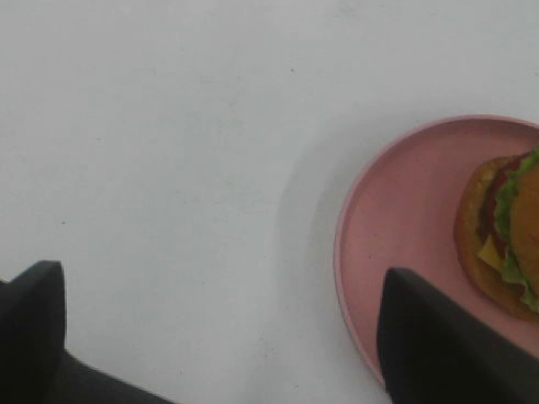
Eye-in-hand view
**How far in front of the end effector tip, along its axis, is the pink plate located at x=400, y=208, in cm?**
About 21.5 cm

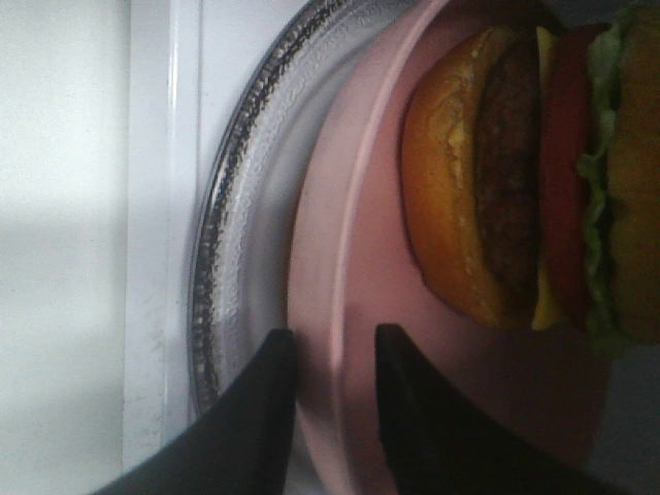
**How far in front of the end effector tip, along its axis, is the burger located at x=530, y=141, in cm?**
About 4.9 cm

